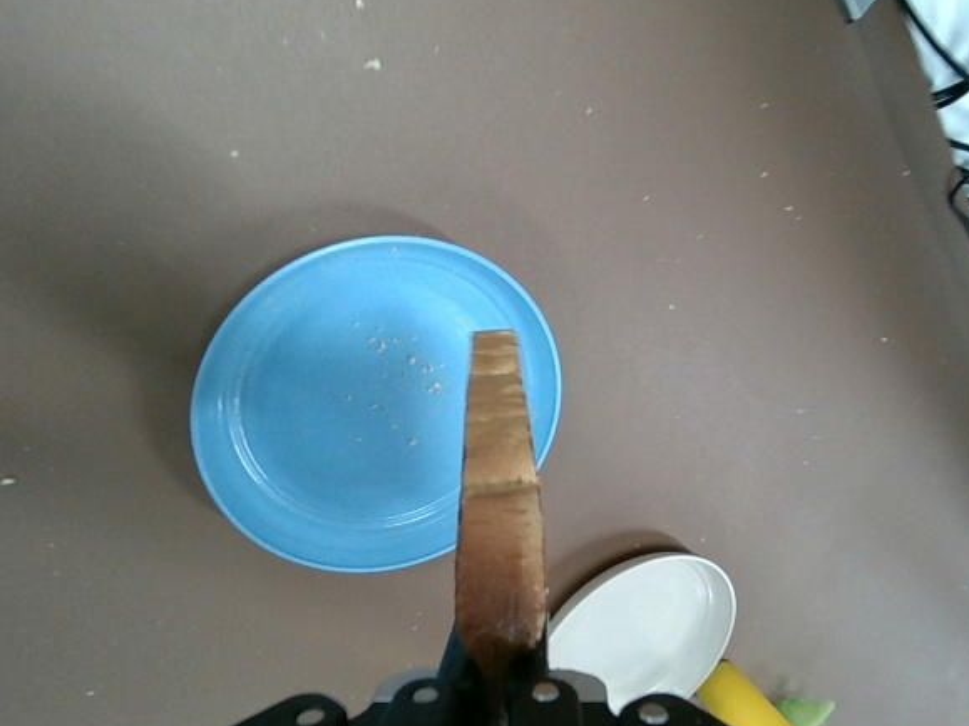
> In the real world, how wide is the bread slice?
About 1.7 cm.
> What's the distance to the blue plate from the camera position?
About 34.6 cm.
